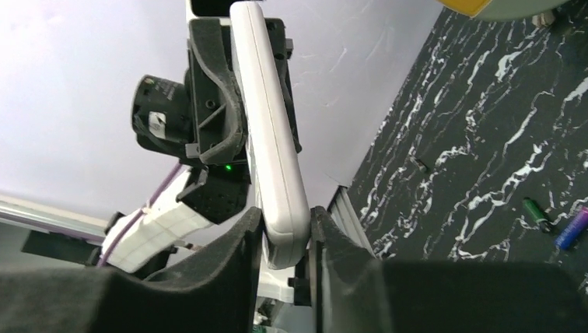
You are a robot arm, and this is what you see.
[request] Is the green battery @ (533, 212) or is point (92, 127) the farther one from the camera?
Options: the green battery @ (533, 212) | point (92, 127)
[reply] point (92, 127)
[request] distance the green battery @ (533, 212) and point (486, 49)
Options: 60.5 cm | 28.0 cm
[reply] 28.0 cm
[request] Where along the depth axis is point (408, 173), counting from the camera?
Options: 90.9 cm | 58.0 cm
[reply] 58.0 cm
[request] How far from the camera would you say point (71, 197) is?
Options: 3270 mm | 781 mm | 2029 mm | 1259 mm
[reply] 781 mm
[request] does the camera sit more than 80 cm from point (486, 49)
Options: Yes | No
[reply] No
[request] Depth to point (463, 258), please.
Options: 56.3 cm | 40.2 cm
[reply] 40.2 cm
